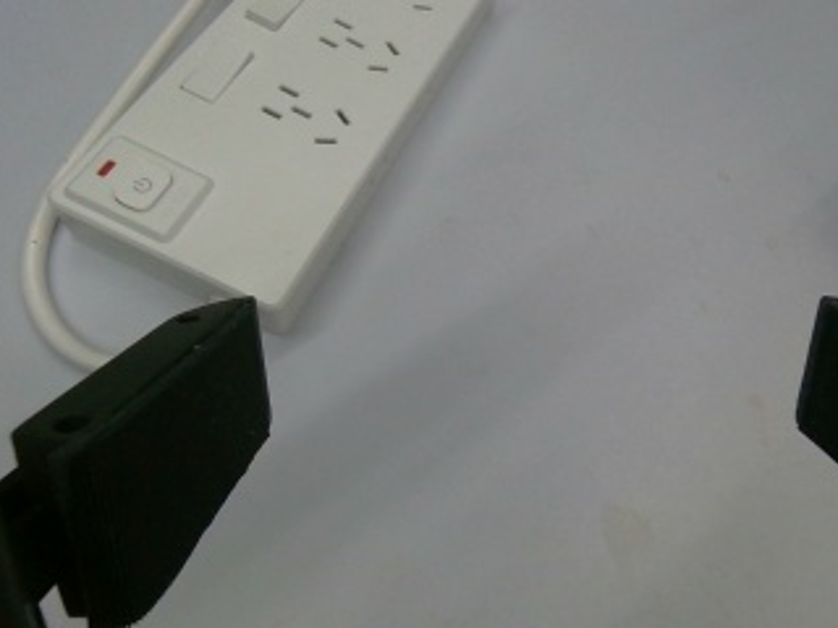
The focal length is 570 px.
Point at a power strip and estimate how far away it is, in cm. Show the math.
Location: (223, 184)
Edge pixels: (184, 56), (379, 178)
Size in pixels = √((379 - 184)² + (178 - 56)²) = 230 px
Real size ≈ 8.7 cm
Distance from the camera = focal length × real size / size in pixels = 570 × 8.7 / 230 = 21.6 cm
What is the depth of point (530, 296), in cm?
24.1
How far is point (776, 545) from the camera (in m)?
0.23
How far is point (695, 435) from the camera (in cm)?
23.9
